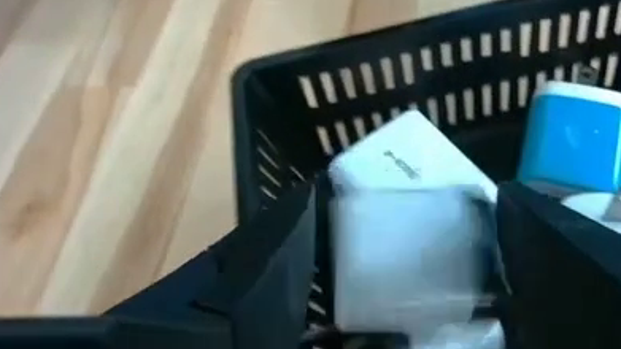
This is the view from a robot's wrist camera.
**To help a person at the camera spot the white block seen at [408, 245], should I tell them it's left or right of the blue block seen at [575, 138]?
1) right
2) left**
2

**Swiping the blue block seen at [575, 138] away from the gripper: right or left, from the camera's view?
1) right
2) left**
1

**Which of the white block seen at [408, 245] or the blue block seen at [575, 138] would a wiper moving downward from the image's top border reach sooner?
1) the white block
2) the blue block**
2

